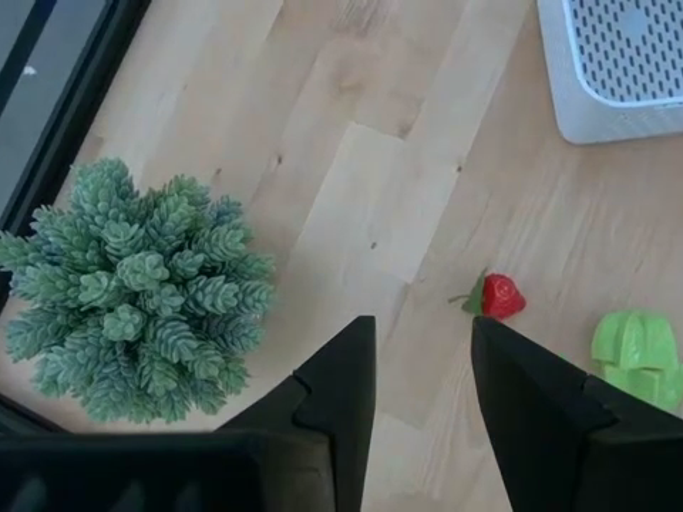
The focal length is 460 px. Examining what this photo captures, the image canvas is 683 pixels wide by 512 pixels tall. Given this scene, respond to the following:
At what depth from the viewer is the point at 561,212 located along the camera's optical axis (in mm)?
312

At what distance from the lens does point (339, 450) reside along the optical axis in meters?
0.065

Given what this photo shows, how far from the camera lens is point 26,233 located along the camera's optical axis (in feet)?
1.264

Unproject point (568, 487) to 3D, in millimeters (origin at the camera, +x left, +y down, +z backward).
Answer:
(-31, 32, -60)

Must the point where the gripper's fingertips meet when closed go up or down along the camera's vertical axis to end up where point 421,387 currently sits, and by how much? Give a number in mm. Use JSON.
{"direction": "down", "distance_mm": 72}

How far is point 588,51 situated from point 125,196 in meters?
0.324

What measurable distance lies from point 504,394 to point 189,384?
0.724 ft

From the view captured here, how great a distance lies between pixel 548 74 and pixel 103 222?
0.993ft

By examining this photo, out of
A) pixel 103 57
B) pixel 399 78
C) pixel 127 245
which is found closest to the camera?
pixel 127 245

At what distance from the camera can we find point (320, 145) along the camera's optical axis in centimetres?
35.7

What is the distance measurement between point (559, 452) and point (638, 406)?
0.013 metres

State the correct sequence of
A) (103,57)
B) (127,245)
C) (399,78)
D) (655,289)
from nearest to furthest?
(127,245) < (655,289) < (399,78) < (103,57)

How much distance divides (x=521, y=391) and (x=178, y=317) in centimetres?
20.3

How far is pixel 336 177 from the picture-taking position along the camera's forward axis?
351 mm

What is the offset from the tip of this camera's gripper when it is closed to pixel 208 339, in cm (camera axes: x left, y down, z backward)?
(9.3, 2.5, -15.1)

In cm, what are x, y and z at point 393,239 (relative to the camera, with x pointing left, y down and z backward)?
(-3.9, -1.2, -33.6)

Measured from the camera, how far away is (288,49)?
14.68 inches

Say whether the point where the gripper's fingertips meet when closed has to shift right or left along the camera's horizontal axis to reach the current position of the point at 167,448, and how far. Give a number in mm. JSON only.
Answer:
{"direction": "left", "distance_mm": 34}

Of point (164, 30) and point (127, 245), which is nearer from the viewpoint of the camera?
point (127, 245)

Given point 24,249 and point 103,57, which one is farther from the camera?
point 103,57

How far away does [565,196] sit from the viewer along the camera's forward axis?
31.3 cm

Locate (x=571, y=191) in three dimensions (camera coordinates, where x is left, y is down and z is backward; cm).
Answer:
(-16.3, -4.6, -31.2)

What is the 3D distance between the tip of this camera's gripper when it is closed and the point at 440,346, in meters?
0.222

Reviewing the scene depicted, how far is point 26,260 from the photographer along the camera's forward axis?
254 mm

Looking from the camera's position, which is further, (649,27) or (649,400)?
(649,27)

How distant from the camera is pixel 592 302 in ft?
0.986

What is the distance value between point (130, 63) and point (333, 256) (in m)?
0.241
